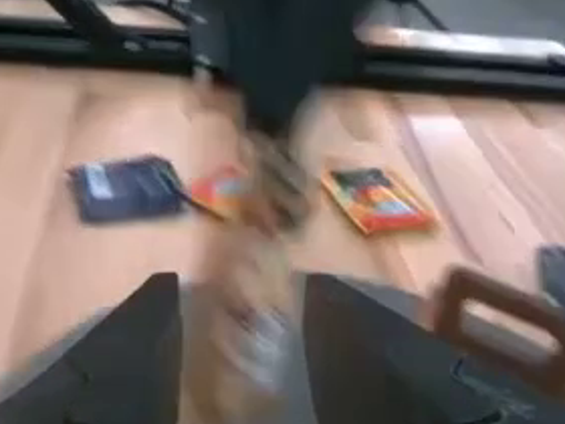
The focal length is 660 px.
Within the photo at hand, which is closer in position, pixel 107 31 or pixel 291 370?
pixel 291 370

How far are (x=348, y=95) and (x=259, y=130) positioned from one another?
0.511m

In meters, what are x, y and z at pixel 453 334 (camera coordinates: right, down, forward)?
(0.081, 0.059, 0.337)

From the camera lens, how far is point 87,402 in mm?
62

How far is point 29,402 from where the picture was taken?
6.0 centimetres

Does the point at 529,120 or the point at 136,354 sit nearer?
the point at 136,354

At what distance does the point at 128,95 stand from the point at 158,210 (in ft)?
0.582

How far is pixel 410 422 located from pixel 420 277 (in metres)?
0.361

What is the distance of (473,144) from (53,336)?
40.0 cm

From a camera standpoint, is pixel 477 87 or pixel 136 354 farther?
pixel 477 87

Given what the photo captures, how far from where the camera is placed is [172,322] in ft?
0.275

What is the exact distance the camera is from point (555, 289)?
16.99 inches

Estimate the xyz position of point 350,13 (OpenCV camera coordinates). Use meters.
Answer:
(0.013, -0.041, 0.137)

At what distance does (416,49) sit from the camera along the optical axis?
0.711 metres

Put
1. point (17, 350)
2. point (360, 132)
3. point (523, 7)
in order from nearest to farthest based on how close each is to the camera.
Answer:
point (17, 350) → point (360, 132) → point (523, 7)

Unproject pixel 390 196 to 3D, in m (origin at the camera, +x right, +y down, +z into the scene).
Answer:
(0.075, -0.011, 0.488)

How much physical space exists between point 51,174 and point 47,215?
0.156 ft

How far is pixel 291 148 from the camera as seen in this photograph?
5.27 inches

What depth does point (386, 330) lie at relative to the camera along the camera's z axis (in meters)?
0.086

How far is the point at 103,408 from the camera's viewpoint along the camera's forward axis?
61 mm

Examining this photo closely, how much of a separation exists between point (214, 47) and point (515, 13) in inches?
144.19

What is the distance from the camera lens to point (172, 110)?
554mm

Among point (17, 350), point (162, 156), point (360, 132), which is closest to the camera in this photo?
point (17, 350)
